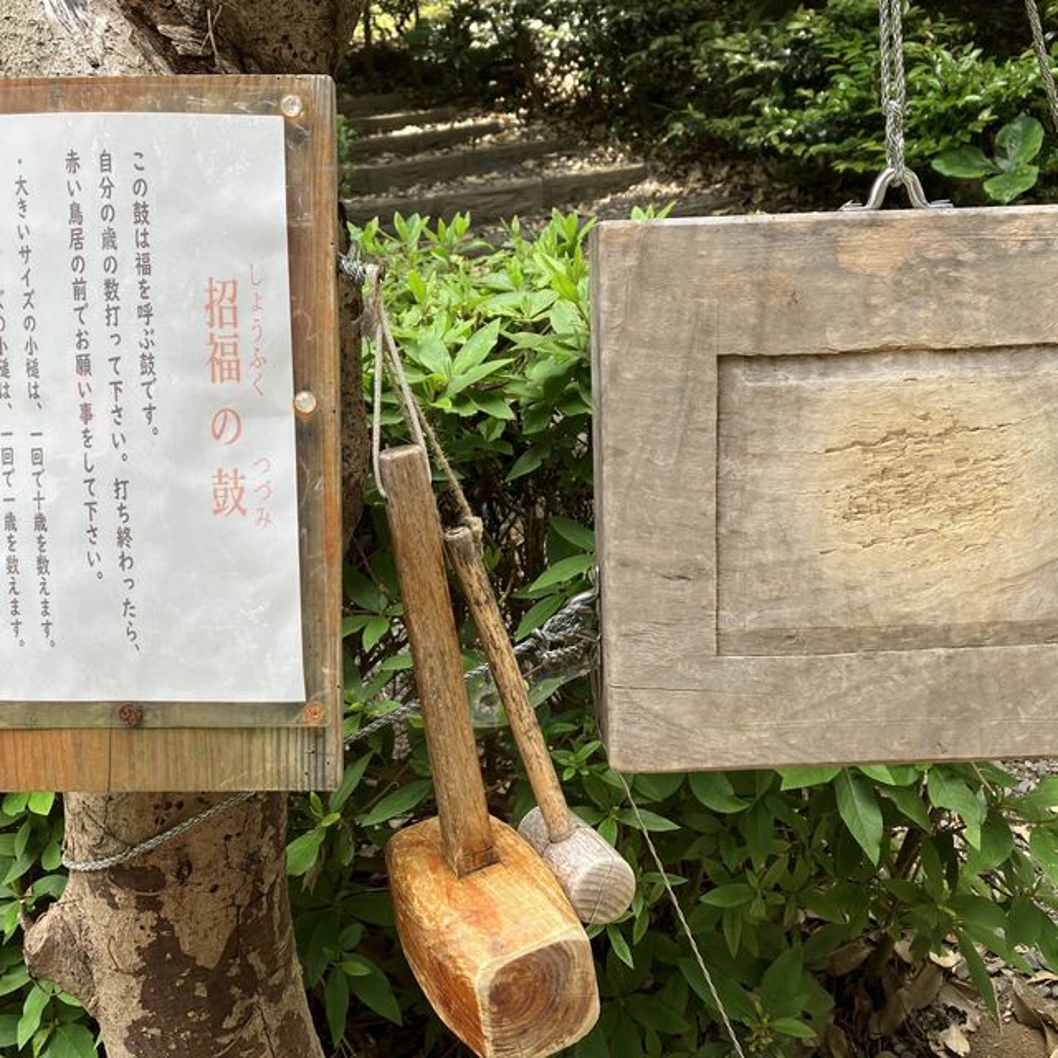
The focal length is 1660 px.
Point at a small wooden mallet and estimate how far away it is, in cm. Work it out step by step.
Location: (551, 817)
Edges: (452, 529), (604, 919)
Span in pixels = √((604 − 452)² + (919 − 529)²) = 419 px
Real span ≈ 29.6 cm
Distance = focal length × real span ÷ span in pixels = 1660 × 29.6 ÷ 419 = 117.3 cm
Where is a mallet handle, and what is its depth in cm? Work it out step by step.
Location: (435, 660)
Edges: (399, 448), (471, 868)
Span in pixels = √((471 − 399)² + (868 − 448)²) = 426 px
Real span ≈ 30.0 cm
Distance = focal length × real span ÷ span in pixels = 1660 × 30.0 ÷ 426 = 116.9 cm
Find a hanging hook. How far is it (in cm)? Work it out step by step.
Location: (885, 187)
Edges: (842, 207), (946, 199)
Span in pixels = √((946 − 842)² + (207 − 199)²) = 104 px
Real span ≈ 7.1 cm
Distance = focal length × real span ÷ span in pixels = 1660 × 7.1 ÷ 104 = 113.3 cm
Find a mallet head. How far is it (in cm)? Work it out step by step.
Location: (493, 944)
Edges: (405, 829), (569, 1045)
Span in pixels = √((569 − 405)² + (1045 − 829)²) = 271 px
Real span ≈ 18.2 cm
Distance = focal length × real span ÷ span in pixels = 1660 × 18.2 ÷ 271 = 111.5 cm
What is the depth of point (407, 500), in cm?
114.4
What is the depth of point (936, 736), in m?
1.156
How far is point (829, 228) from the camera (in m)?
1.087
